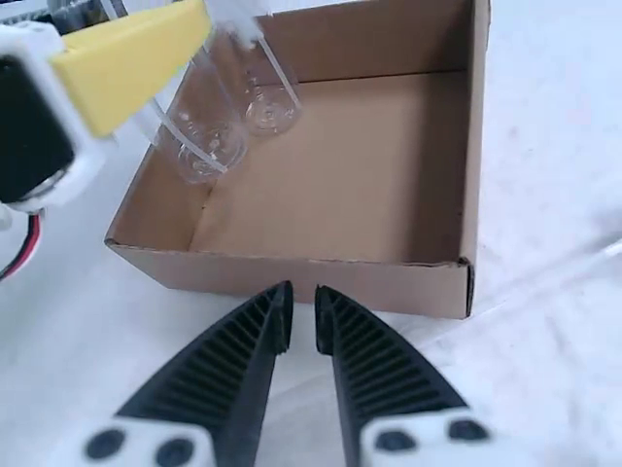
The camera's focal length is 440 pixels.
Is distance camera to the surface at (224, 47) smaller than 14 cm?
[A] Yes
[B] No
B
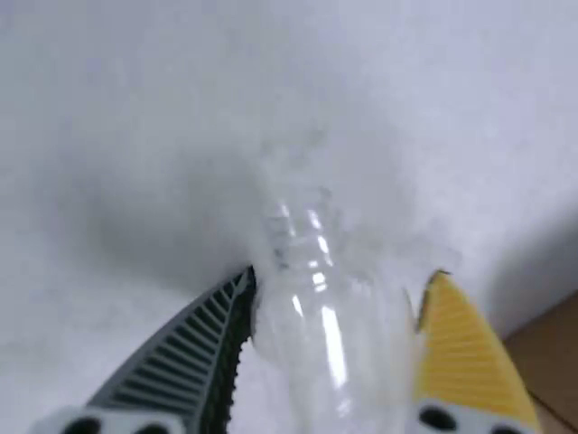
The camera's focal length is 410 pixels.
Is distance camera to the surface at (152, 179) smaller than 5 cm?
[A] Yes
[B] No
B
